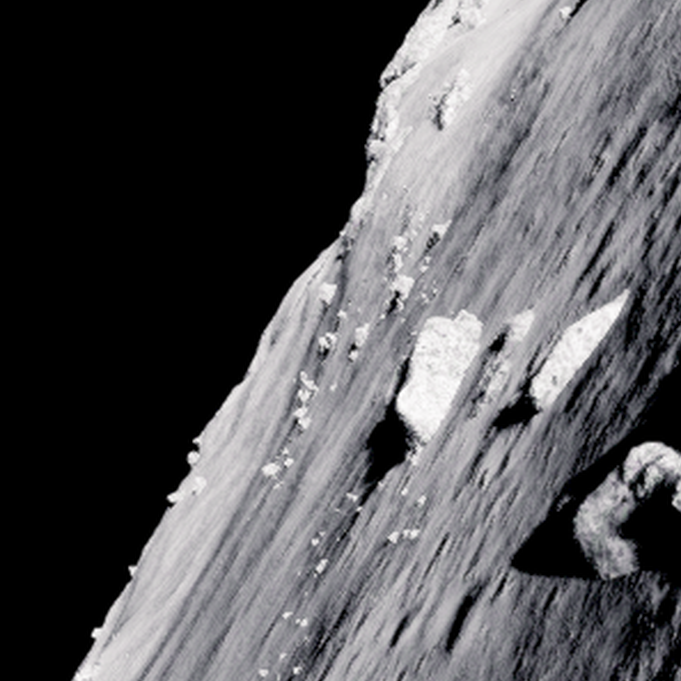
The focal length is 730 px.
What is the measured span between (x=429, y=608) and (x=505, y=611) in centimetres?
370

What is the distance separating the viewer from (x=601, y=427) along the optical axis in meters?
13.2

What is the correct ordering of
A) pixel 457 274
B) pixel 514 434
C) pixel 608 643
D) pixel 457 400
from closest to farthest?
1. pixel 608 643
2. pixel 514 434
3. pixel 457 400
4. pixel 457 274

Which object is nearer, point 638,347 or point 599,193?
point 638,347

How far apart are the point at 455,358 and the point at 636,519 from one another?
17.8 m

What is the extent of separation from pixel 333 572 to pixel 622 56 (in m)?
27.7

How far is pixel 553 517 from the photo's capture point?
12.7m

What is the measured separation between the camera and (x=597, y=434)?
13.2 metres

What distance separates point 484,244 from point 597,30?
18.6m

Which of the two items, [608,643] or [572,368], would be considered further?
[572,368]

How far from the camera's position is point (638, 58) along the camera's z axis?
3300 centimetres

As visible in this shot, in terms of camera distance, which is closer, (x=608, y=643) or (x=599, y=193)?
(x=608, y=643)

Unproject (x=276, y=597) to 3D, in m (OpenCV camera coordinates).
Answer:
(-3.01, 12.50, 34.17)

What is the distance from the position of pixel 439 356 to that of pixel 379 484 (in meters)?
5.73

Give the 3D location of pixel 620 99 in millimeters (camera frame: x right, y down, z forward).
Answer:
(11768, -9637, 31703)

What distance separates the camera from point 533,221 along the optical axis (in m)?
34.1

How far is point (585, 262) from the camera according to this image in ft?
70.3

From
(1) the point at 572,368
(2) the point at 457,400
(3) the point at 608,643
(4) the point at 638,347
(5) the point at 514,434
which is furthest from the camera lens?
(2) the point at 457,400

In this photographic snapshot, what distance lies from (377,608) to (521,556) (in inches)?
280

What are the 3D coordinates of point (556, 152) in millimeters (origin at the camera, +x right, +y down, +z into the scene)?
(11054, -9068, 38307)

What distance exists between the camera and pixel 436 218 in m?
74.9

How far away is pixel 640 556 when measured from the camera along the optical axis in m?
8.98

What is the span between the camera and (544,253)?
27911 mm
